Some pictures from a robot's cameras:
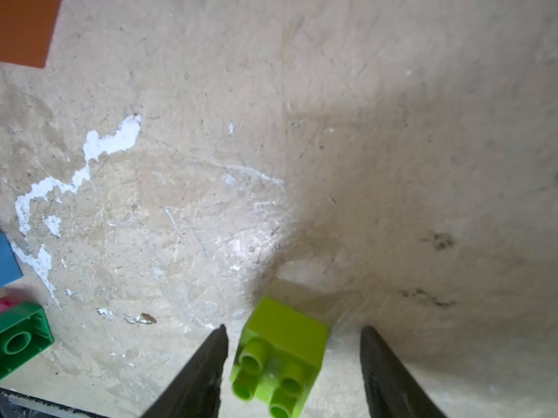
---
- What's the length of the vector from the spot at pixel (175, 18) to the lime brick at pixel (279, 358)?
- 12.0 cm
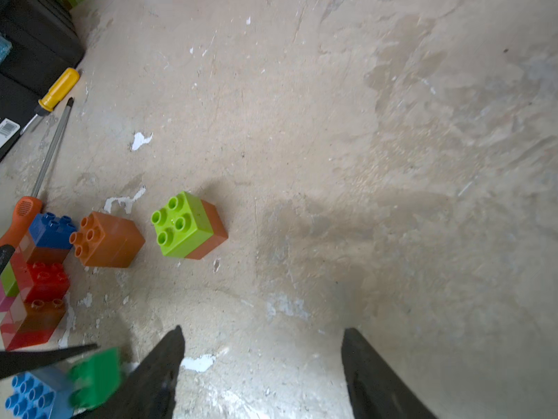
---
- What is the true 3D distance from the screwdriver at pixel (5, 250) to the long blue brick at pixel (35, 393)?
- 16.3 cm
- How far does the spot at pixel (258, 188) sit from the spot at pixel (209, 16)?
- 21.2 cm
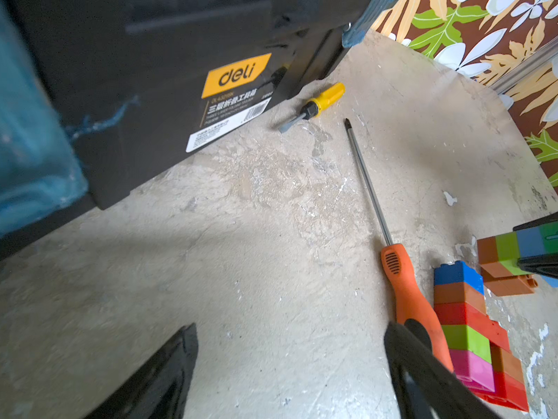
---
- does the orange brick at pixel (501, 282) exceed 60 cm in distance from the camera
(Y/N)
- N
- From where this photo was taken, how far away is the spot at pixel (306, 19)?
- 12.3 cm
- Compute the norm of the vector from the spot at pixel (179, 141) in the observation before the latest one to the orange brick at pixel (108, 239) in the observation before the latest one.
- 10.6 cm
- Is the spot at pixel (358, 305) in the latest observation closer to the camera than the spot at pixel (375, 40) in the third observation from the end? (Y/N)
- N
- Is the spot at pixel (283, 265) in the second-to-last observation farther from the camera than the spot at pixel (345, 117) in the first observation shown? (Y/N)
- Y
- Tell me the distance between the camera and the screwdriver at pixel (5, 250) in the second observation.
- 24.7 cm
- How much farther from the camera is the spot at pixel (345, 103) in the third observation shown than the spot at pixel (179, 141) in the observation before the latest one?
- 6.6 cm
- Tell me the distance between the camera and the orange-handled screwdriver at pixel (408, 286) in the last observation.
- 19.7 cm
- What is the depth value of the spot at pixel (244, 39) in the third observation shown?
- 9.6 cm
